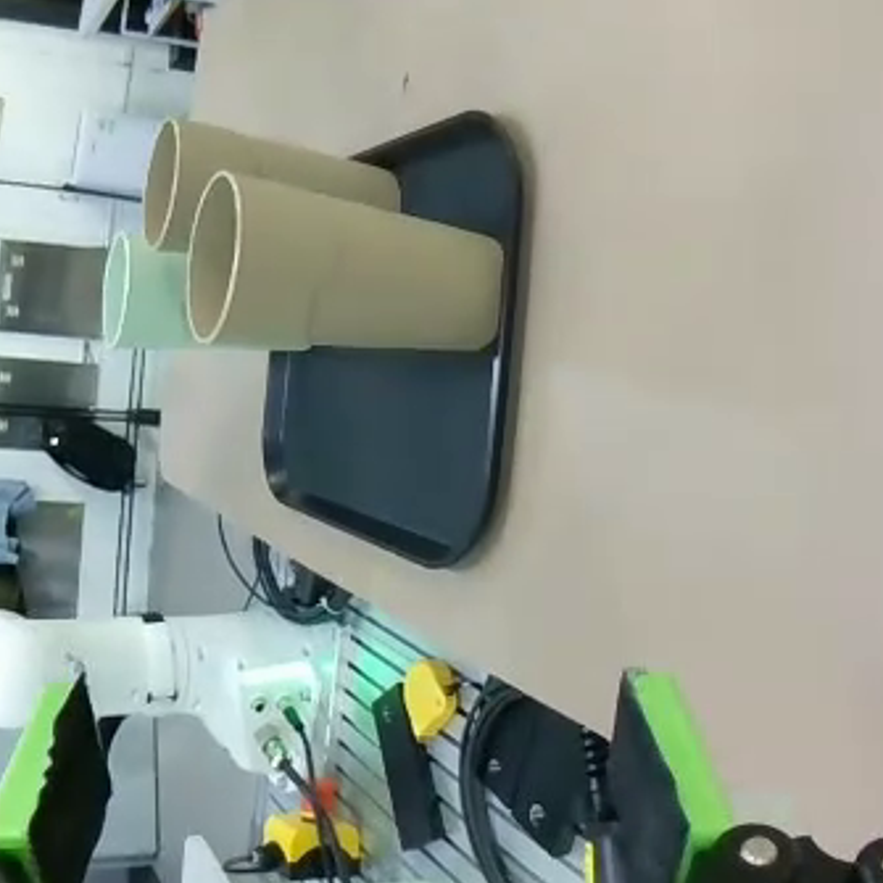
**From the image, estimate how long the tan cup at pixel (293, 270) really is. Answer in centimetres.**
16.5

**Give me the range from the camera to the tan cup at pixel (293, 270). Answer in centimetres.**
44.2

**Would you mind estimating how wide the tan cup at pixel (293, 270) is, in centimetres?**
7.0

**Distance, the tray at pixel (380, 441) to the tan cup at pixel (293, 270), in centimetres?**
21.5

